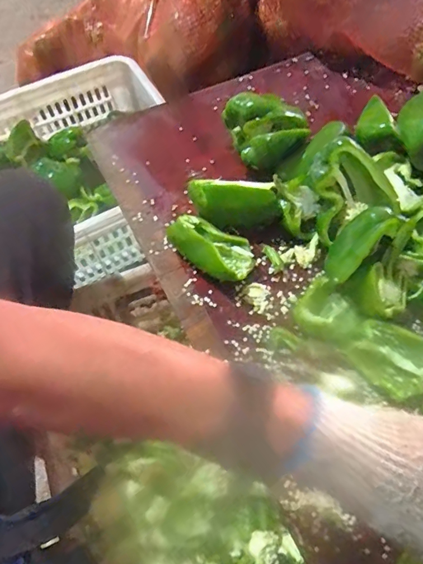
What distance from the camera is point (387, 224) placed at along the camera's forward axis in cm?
41.6

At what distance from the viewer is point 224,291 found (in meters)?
0.482

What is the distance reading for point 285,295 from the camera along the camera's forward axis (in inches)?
18.72

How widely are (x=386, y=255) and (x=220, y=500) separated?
0.331 metres

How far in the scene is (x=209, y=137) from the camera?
60.1 cm

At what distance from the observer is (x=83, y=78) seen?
2.695 ft

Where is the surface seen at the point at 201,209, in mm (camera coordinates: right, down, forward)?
(-12, -85, 505)

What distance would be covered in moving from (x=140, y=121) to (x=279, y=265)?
0.306m

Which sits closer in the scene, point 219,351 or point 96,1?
point 219,351

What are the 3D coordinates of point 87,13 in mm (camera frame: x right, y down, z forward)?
(-290, -626, 1000)

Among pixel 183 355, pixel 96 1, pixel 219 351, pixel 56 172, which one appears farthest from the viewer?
pixel 96 1

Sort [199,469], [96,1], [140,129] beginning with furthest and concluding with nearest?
[96,1], [140,129], [199,469]

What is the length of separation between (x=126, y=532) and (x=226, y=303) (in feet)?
0.897

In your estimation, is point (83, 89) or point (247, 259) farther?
point (83, 89)

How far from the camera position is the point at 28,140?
0.816 metres

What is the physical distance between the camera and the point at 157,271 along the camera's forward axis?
0.503 metres

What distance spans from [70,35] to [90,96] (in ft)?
0.807

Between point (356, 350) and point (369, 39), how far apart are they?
0.478 meters

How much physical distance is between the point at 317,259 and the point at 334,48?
1.214ft

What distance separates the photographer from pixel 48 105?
32.65 inches

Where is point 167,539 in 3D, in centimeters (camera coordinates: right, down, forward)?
(-4.9, 28.4, 47.4)

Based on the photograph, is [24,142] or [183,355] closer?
[183,355]

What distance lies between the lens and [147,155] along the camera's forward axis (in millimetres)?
587
